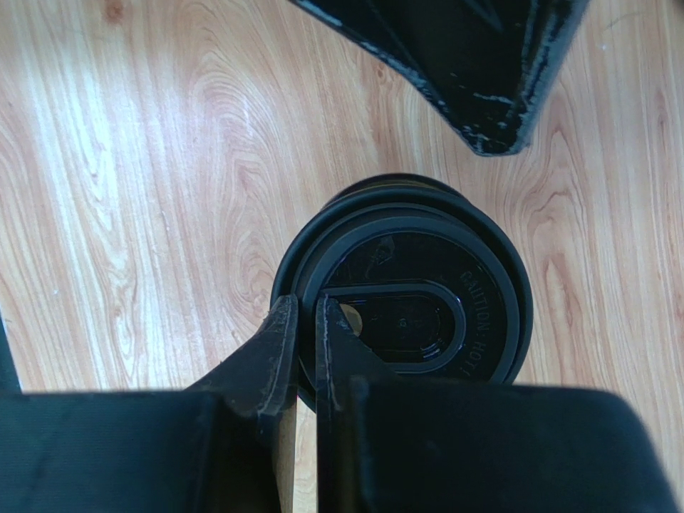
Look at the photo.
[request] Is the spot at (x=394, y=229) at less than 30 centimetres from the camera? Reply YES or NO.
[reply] YES
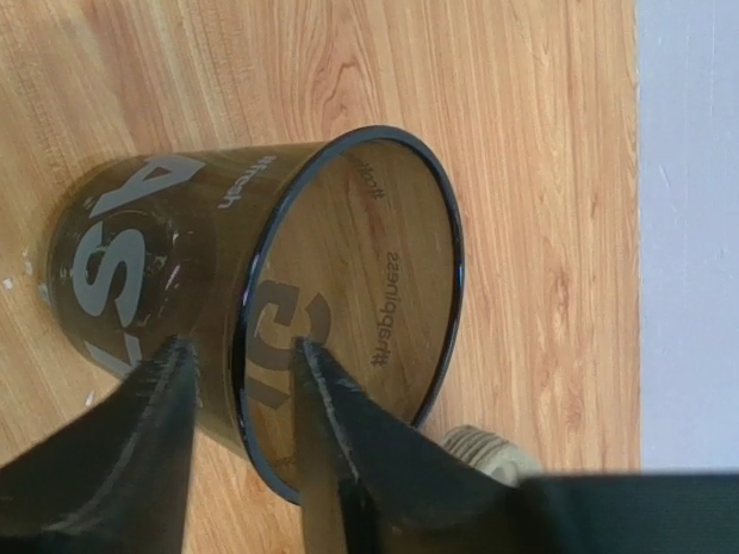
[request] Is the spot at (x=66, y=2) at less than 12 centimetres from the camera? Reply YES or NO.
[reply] NO
